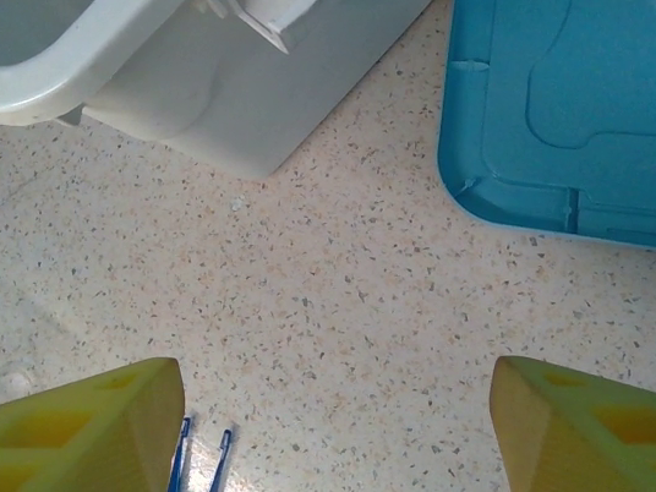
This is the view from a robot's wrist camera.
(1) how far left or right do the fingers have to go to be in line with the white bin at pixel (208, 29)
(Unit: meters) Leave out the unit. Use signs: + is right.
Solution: -0.040
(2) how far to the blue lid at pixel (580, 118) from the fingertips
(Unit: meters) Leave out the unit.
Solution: 0.215
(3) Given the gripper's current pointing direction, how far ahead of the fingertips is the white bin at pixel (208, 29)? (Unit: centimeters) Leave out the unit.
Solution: 9.1
